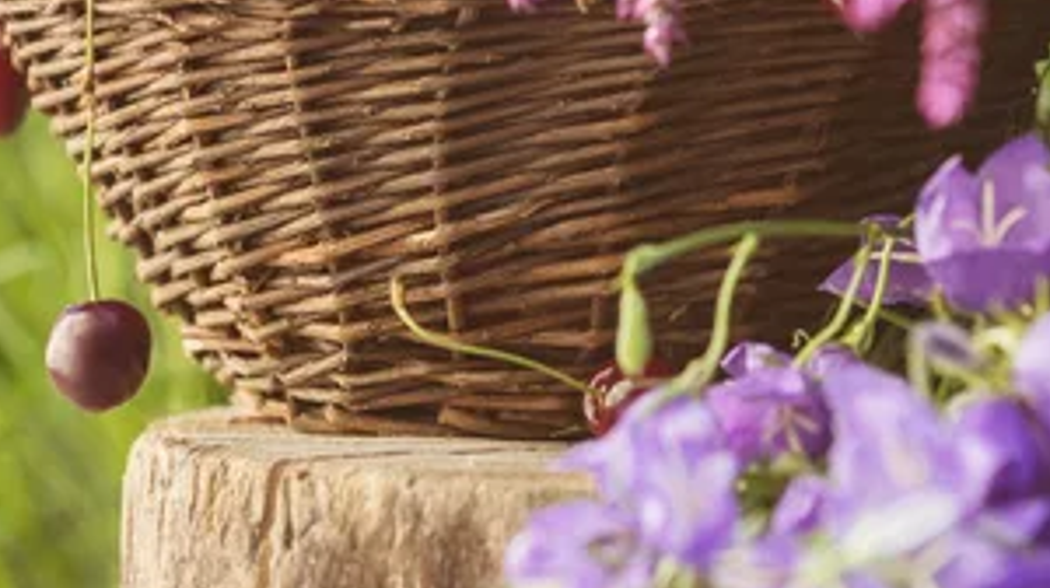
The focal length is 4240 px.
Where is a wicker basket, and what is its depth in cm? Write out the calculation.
Location: (467, 141)
Edges: (57, 131), (1023, 120)
Span in the image = sqrt((1023 - 57)**2 + (131 - 120)**2) = 966 px
Actual span ~ 18.7 cm
Depth = focal length * actual span / span in the image = 4240 * 18.7 / 966 = 82.1 cm
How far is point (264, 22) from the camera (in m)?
0.815
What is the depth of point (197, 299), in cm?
87.0
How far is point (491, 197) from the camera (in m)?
0.818
